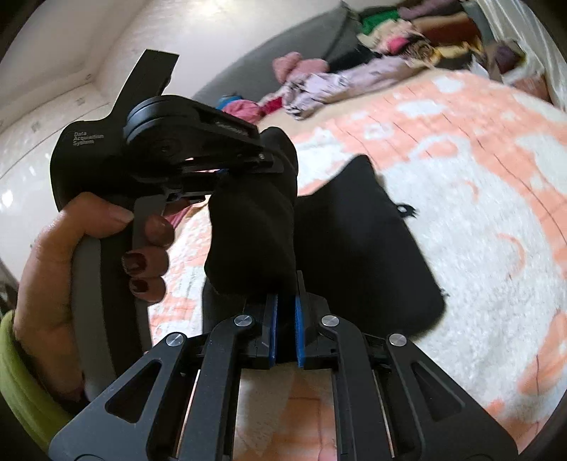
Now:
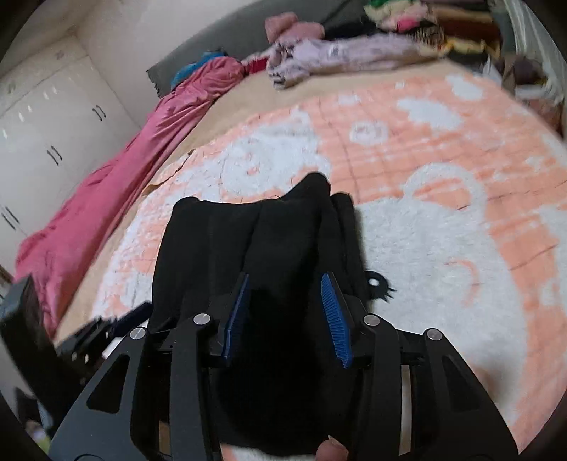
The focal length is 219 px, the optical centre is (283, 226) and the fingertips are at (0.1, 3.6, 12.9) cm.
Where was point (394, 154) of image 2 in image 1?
[399, 138]
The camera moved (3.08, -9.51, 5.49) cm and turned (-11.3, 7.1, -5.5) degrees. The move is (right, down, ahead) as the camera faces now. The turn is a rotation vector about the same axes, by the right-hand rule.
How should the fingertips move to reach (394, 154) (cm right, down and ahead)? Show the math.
Same point in image 1: (399, 138)
Lens distortion: too large to triangulate
Depth by eye ≈ 23.8 cm
Right of the camera ≈ 13.9 cm
Down from the camera ≈ -9.0 cm
Offset = (right, down, depth) − fingertips = (13.9, -9.0, 23.8) − (0.1, 3.6, 12.9) = (13.8, -12.6, 10.9) cm
Is that point where the fingertips would close? no
